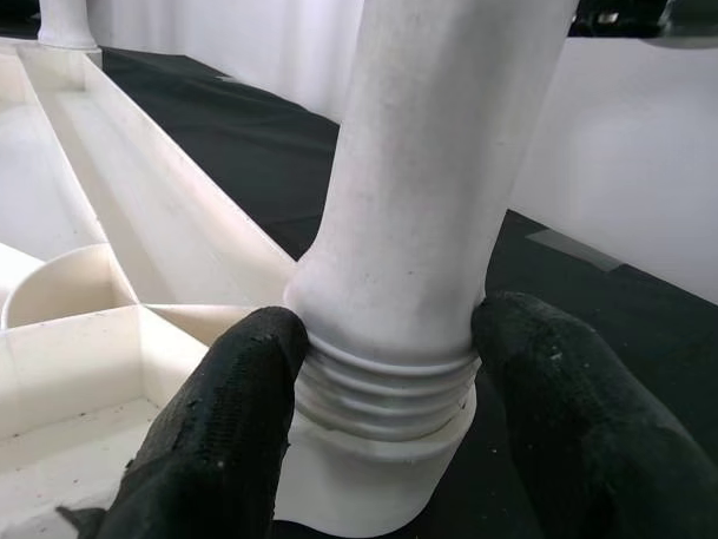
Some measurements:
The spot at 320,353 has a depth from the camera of 10.1 cm.
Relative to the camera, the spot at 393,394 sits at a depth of 10.1 cm.
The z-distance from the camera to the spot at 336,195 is 9.1 cm.
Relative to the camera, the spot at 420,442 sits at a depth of 10.9 cm.
